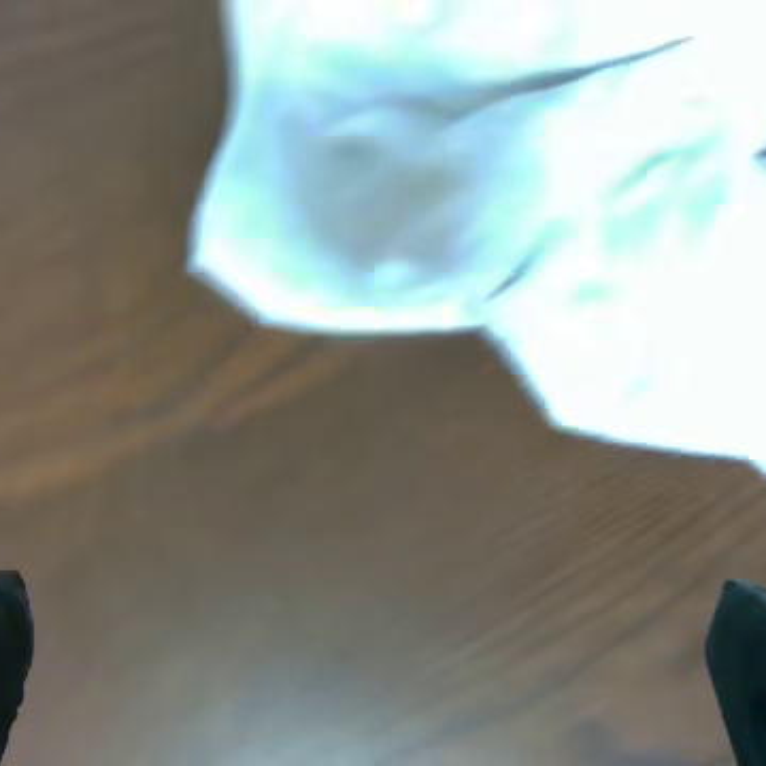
What left-right shift would put the TCP in line with the white cloth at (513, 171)?
1. 6.0 cm left 2. 6.0 cm right
2. 6.0 cm right

I'm the arm. In my wrist camera, how far is the white cloth above or below where I'm pointing?
1. 3.0 cm up 2. 3.0 cm down
1. 3.0 cm up

Forward distance along the tool axis, fingertips to the white cloth?
1. 23.1 cm 2. 2.2 cm 3. 4.9 cm 4. 10.6 cm
1. 23.1 cm

